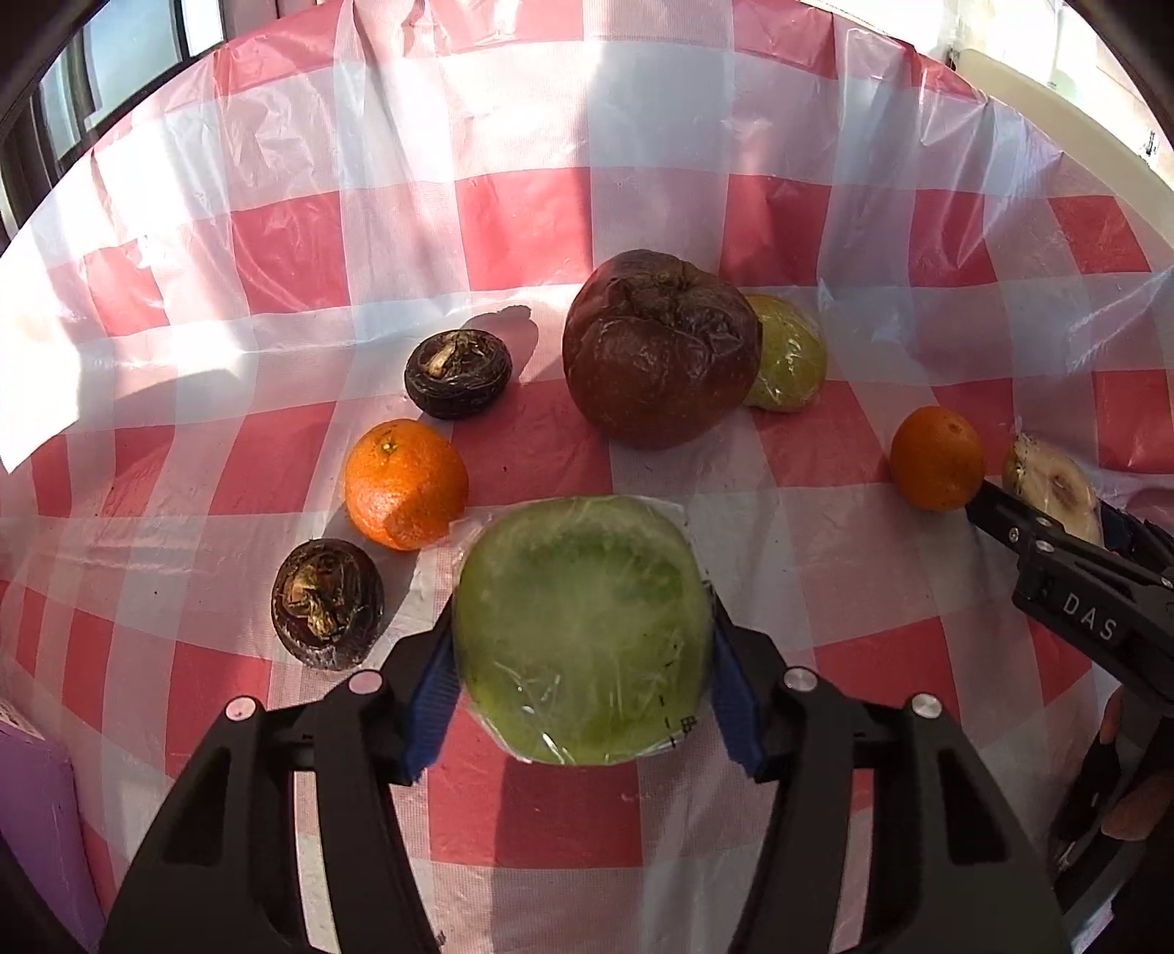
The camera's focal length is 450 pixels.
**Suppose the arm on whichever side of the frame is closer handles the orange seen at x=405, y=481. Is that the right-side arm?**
no

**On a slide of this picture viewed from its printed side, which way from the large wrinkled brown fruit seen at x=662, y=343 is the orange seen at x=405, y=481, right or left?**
left

